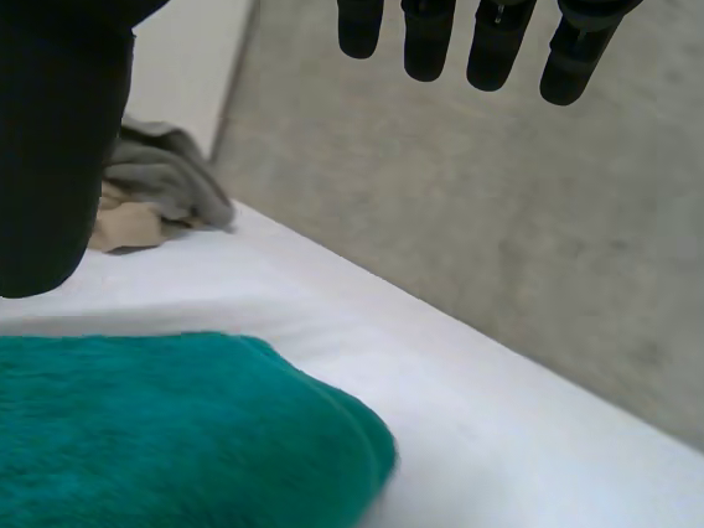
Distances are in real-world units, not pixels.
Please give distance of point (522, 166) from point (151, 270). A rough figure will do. 45 cm.
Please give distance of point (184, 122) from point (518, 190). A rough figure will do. 60 cm.
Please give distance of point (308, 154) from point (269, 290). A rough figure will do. 36 cm.
